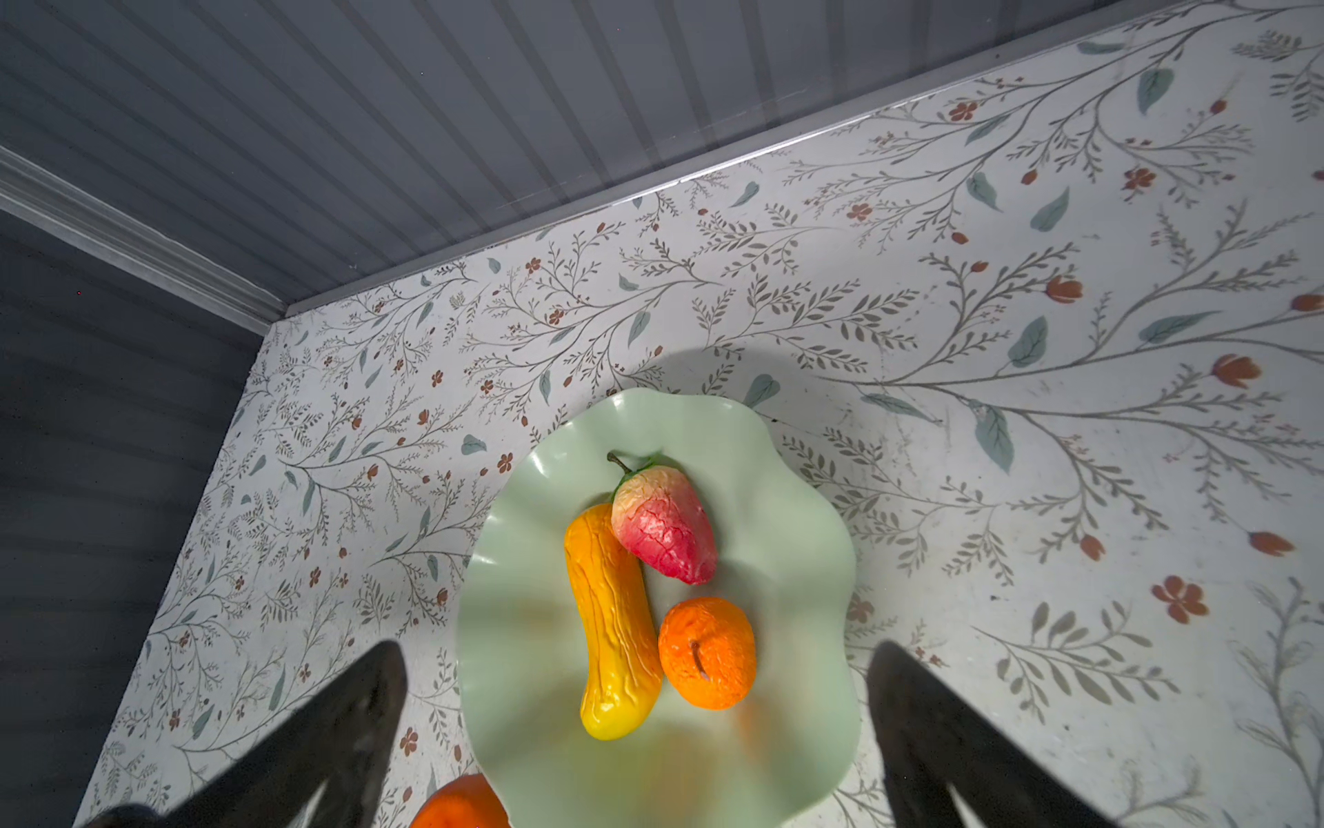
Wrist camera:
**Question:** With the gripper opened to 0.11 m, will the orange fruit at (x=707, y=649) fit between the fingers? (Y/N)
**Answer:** Y

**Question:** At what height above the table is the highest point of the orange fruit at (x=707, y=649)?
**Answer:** It reaches 0.04 m.

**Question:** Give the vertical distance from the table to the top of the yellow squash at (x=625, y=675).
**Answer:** It reaches 0.05 m.

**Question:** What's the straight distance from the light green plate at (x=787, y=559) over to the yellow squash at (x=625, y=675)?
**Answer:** It's about 0.10 m.

